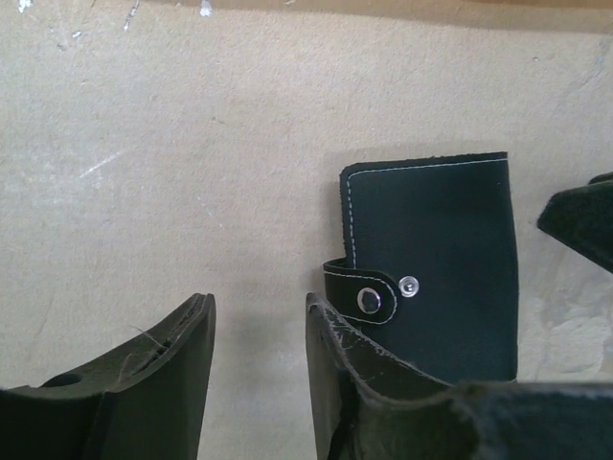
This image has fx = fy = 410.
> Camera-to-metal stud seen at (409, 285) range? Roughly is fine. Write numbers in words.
One hundred seventy-seven millimetres
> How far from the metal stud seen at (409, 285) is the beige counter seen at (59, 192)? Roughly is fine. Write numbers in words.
One hundred fifty-one millimetres
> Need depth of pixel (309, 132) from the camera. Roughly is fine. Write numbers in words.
One hundred eighty-two millimetres
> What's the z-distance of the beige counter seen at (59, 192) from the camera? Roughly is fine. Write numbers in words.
One hundred sixty-four millimetres
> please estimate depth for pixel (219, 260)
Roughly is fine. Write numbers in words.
One hundred seventy-eight millimetres
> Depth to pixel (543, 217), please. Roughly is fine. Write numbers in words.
One hundred thirty-three millimetres
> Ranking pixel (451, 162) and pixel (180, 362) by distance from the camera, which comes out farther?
Pixel (451, 162)
